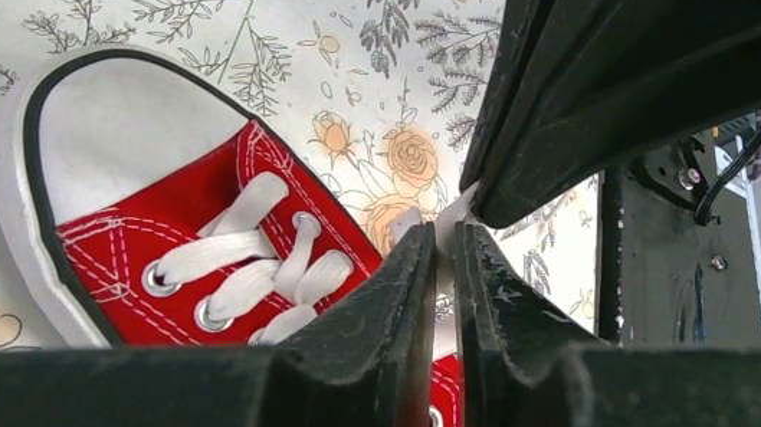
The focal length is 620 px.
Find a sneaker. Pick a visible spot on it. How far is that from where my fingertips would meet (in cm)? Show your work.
Where the fingertips would meet: pixel (447, 238), depth ~ 14.9 cm
Sneaker: pixel (187, 243), depth ~ 16.6 cm
Forward = object depth - fingertip depth = 16.6 - 14.9 = 1.7 cm
Right of the fingertips ~ -7.0 cm
Down from the fingertips ~ 0.4 cm
Total distance = sqrt(forward**2 + right**2 + down**2) = sqrt(1.7**2 + (-7.0)**2 + 0.4**2) = 7.2 cm
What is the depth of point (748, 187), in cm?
44.1
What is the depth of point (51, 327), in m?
0.180
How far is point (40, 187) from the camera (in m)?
0.157
